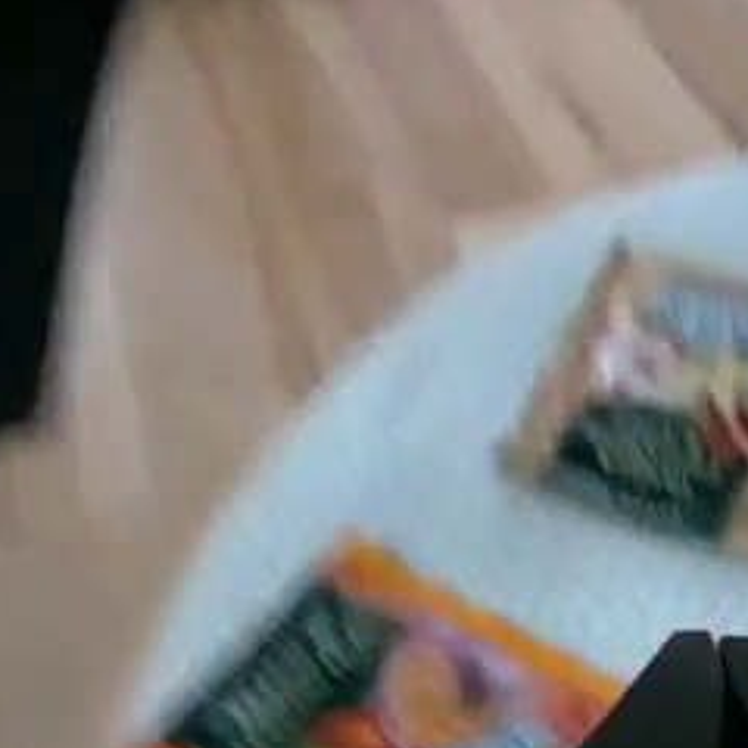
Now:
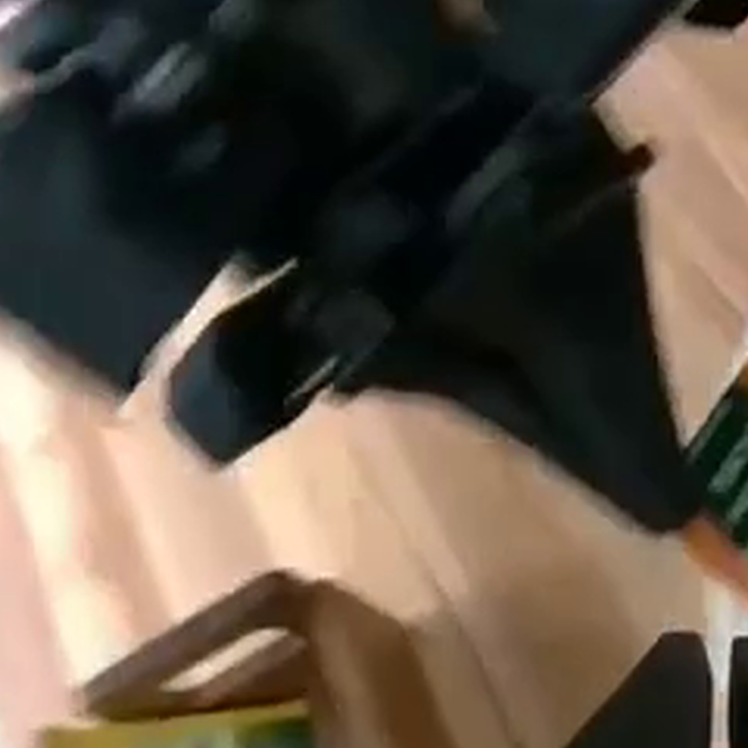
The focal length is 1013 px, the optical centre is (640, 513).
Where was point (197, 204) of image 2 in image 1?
moved
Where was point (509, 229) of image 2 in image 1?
out of view
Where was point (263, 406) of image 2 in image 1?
out of view
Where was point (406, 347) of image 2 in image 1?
out of view
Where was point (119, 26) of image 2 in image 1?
moved
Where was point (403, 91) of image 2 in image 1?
out of view
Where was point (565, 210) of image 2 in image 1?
out of view
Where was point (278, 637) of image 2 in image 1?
out of view
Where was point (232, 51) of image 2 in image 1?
out of view
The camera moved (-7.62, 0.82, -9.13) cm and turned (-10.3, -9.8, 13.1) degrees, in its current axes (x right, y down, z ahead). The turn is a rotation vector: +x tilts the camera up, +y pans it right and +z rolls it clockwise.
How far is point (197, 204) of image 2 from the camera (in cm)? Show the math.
Match in image 1: it moved, so can't triangulate
Depth by eye ≈ 15.4 cm
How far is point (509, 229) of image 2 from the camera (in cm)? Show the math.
Match in image 1: out of view, so can't triangulate
Depth by eye ≈ 18.1 cm
